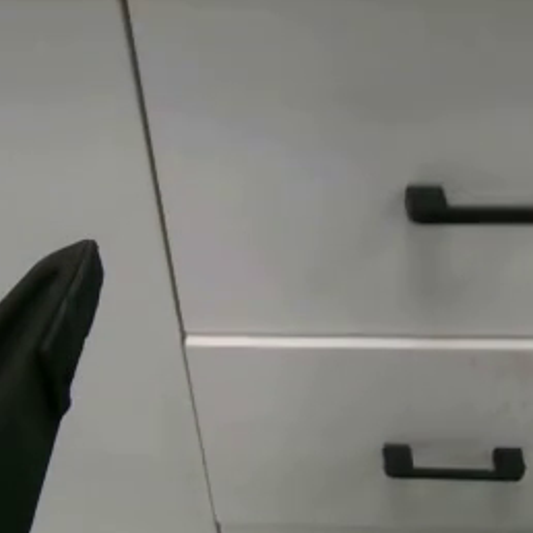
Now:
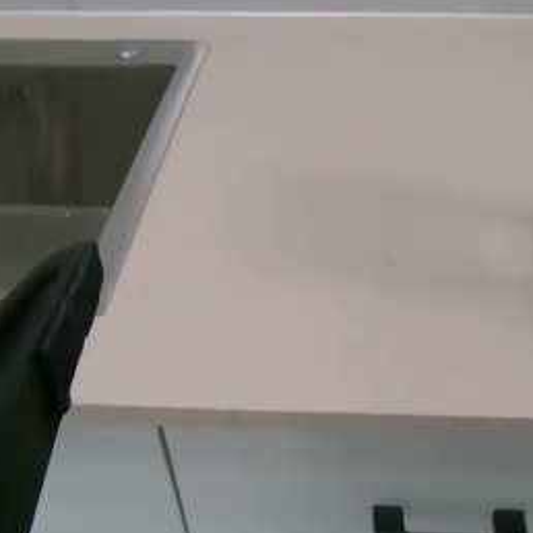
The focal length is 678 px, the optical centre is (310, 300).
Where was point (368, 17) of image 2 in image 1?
out of view
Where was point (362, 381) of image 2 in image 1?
out of view
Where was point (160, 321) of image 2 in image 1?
out of view
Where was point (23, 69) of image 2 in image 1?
out of view
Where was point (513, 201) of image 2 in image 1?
out of view
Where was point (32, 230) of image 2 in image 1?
out of view
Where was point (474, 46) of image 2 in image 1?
out of view
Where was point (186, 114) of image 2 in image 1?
out of view
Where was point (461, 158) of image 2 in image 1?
out of view
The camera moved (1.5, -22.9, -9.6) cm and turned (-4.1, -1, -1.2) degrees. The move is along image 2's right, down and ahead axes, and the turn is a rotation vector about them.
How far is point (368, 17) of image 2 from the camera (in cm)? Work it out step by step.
In image 1: out of view, so can't triangulate
Depth ≈ 77.1 cm
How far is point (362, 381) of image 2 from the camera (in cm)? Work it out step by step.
In image 1: out of view, so can't triangulate
Depth ≈ 36.4 cm
